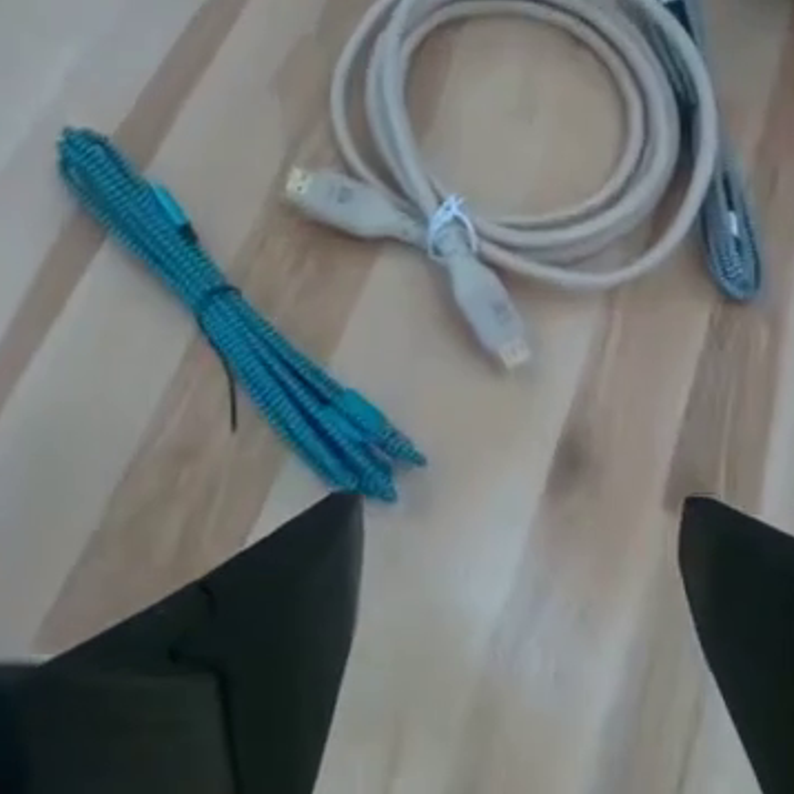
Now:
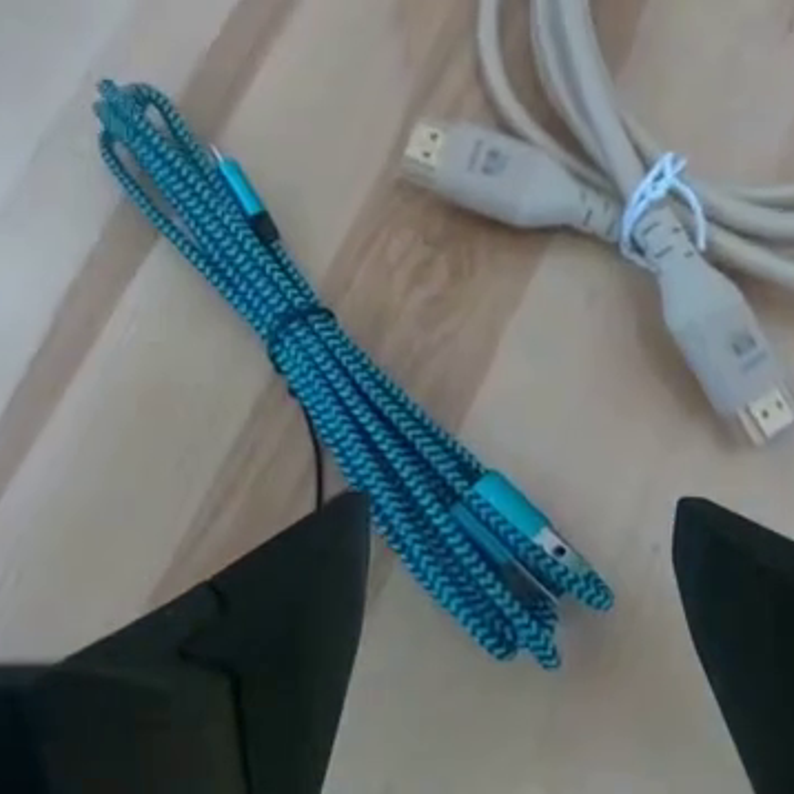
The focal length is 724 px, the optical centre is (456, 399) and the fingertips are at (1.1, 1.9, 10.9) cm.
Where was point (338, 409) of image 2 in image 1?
[248, 351]
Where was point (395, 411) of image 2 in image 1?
[286, 352]
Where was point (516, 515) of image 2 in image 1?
[368, 415]
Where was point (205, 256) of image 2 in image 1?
[148, 251]
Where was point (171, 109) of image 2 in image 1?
[115, 149]
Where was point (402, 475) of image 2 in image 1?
[292, 392]
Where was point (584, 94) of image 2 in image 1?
[401, 155]
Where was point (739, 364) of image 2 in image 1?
[498, 322]
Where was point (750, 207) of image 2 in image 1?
[502, 228]
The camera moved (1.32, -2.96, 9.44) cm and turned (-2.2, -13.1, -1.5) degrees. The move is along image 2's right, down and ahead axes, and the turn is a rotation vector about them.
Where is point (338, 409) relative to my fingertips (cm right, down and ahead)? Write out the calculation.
Match in image 1: (248, 351)
Lens distortion: small
Corrected for the turn = (248, 351) rotated by (2.2, 13.1, 1.5) degrees = (420, 322)
Shift in y = 322 - 409 = -87 px
Pixels from centre = 322 - 399 = -77 px
Depth = (focal length × move down - pixels from centre × move ahead) / shift = (724 × (-2.96) - (-77) × 9.44) / (-87) = (-2143.04 - (-726.88)) / (-87) = -1416.16 / (-87) = 16.3 cm
Right of the camera = (x - centre x) × depth / focal length = (338 - 456) × 16.3 / 724 = -2.7 cm
Down from the camera = (y - centre y) × depth / focal length = (409 - 399) × 16.3 / 724 = 0.2 cm
Offset = (right, down, depth) - fingertips = (-2.7, 0.2, 16.3) - (1.1, 1.9, 10.9) = (-3.8, -1.7, 5.4) cm
Between the fingers? no
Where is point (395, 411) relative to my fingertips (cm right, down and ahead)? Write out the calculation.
Match in image 1: (286, 352)
Lens distortion: small
Corrected for the turn = (286, 352) rotated by (2.2, 13.1, 1.5) degrees = (456, 323)
Shift in y = 323 - 411 = -88 px
Pixels from centre = 323 - 399 = -76 px
Depth = (focal length × move down - pixels from centre × move ahead) / shift = (724 × (-2.96) - (-76) × 9.44) / (-88) = (-2143.04 - (-717.44)) / (-88) = -1425.6 / (-88) = 16.2 cm
Right of the camera = (x - centre x) × depth / focal length = (395 - 456) × 16.2 / 724 = -1.4 cm
Down from the camera = (y - centre y) × depth / focal length = (411 - 399) × 16.2 / 724 = 0.3 cm
Offset = (right, down, depth) - fingertips = (-1.4, 0.3, 16.2) - (1.1, 1.9, 10.9) = (-2.5, -1.6, 5.3) cm
Between the fingers? no
